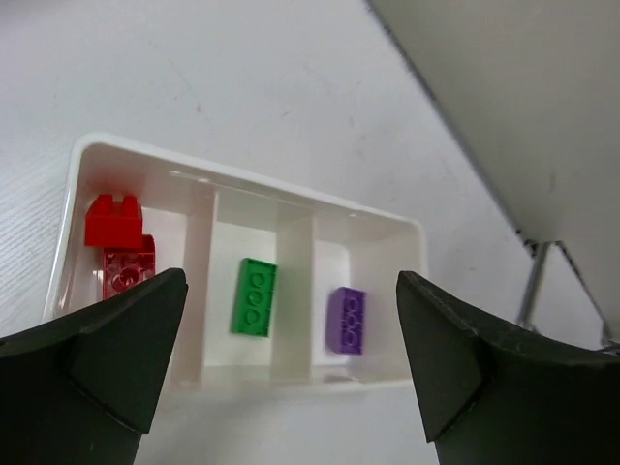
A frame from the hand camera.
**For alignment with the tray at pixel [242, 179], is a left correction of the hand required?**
yep

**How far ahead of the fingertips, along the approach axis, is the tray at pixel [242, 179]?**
~0.108 metres

